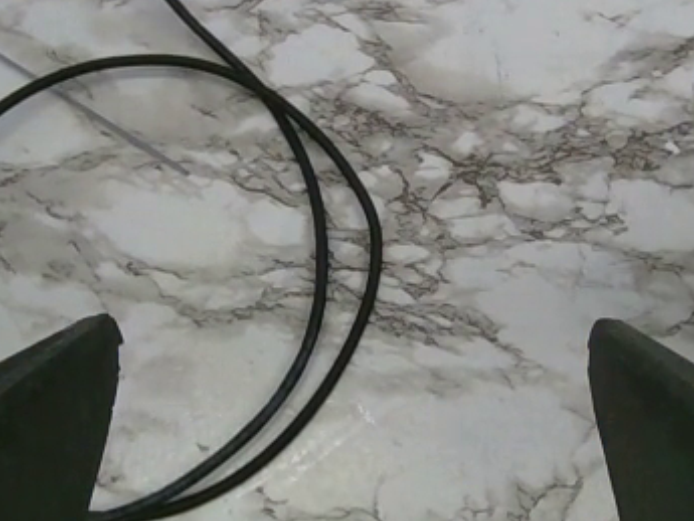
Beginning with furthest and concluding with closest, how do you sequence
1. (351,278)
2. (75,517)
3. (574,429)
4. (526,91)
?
(526,91) > (351,278) > (574,429) > (75,517)

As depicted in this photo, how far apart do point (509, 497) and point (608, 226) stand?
147 mm

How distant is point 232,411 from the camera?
376mm

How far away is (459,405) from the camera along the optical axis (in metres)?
0.374

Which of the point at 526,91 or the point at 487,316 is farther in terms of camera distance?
the point at 526,91

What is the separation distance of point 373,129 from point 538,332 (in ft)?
0.456

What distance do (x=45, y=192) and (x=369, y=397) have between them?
0.200 metres

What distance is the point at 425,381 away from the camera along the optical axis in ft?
1.242

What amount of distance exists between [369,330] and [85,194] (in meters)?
0.165

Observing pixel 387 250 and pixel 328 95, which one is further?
pixel 328 95

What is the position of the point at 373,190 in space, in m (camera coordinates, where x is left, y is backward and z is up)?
(-0.014, -0.414, 0.037)

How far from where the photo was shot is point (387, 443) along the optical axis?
369 mm

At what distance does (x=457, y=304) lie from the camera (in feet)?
1.284

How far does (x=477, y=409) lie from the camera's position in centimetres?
37.3

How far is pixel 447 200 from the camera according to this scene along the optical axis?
0.411 m

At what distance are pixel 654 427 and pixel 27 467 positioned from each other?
0.090 m

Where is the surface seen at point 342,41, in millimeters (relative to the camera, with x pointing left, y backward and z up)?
(2, -446, 125)

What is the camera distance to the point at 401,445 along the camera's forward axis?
1.210ft

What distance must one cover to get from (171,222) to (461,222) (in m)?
0.149

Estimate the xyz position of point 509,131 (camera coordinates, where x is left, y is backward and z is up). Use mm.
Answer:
(-89, -424, 70)

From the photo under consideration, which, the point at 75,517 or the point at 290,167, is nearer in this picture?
the point at 75,517

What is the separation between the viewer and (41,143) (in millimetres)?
427

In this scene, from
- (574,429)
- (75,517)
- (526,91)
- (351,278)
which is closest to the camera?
(75,517)
